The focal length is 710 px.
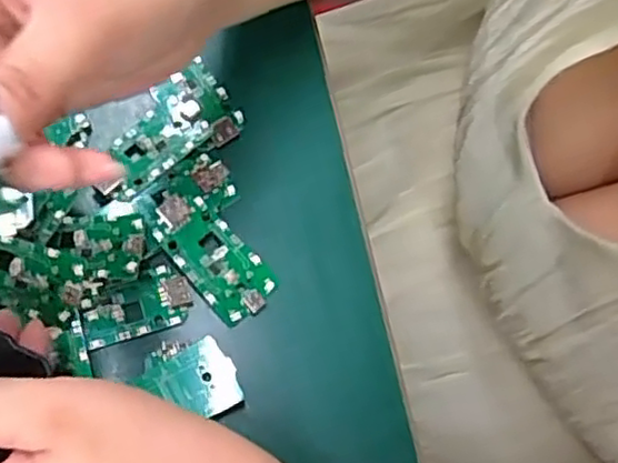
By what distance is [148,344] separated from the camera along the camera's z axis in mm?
309

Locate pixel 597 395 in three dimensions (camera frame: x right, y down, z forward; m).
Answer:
(0.100, 0.060, 0.270)

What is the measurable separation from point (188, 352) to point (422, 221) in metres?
0.140

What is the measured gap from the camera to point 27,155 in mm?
197

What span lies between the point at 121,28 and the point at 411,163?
0.745ft

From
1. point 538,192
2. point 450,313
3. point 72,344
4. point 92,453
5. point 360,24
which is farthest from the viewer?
point 360,24

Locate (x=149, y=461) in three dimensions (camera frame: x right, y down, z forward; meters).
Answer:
(-0.044, 0.064, 0.188)

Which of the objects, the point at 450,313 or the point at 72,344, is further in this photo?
the point at 450,313

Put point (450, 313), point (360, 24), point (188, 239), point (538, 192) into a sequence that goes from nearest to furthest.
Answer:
point (538, 192) → point (188, 239) → point (450, 313) → point (360, 24)

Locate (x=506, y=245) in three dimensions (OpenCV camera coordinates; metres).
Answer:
(0.071, 0.007, 0.283)

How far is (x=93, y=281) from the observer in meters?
0.304

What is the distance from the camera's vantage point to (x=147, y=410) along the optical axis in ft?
0.651

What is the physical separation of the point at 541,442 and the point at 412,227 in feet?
0.392

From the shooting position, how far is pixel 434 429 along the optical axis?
1.206ft

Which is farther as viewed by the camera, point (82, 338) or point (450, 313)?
point (450, 313)

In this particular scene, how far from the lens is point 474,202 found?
29.3 centimetres

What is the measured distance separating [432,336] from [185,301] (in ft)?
0.422

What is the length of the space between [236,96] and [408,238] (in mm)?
114

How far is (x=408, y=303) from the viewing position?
1.247 ft

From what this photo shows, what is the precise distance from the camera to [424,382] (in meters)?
0.368

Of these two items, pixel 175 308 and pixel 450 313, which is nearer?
pixel 175 308

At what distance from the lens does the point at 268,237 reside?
0.339 m

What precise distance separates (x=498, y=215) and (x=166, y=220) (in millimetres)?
140
